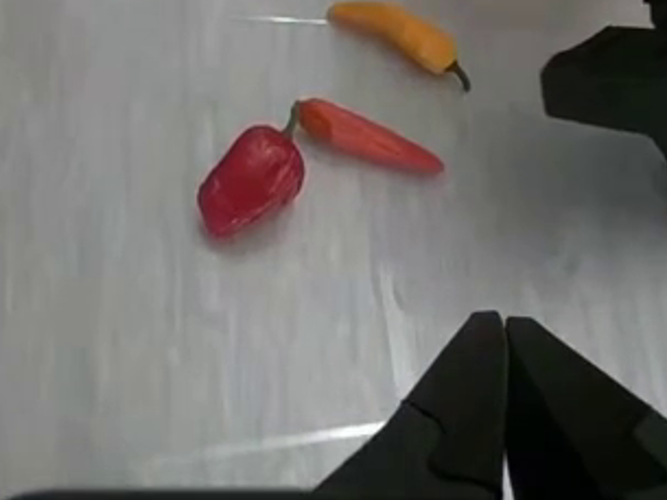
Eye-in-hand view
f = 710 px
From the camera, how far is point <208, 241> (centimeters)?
24.7
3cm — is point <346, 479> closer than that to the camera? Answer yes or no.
no
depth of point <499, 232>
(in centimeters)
26.5
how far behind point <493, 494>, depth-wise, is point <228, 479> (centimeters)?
16.2
